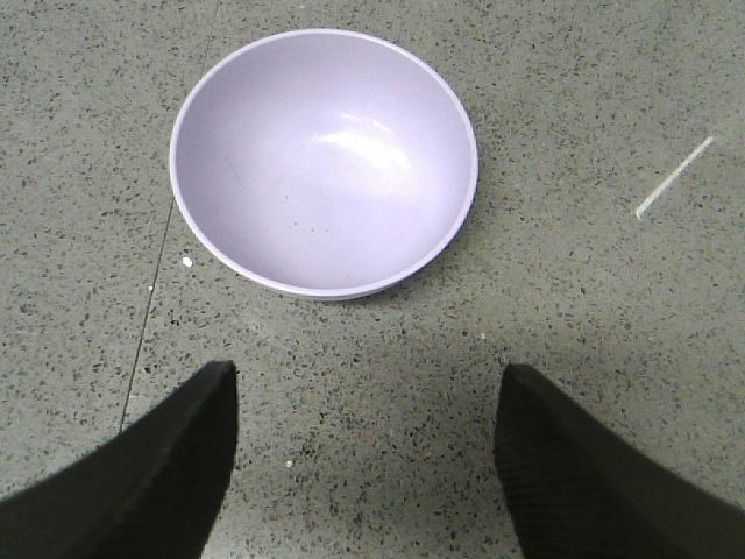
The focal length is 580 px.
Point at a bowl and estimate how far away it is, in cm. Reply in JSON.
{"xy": [324, 157], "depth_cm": 30.2}
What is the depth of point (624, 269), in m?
0.30
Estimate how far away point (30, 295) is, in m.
0.28
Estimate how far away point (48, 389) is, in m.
0.26
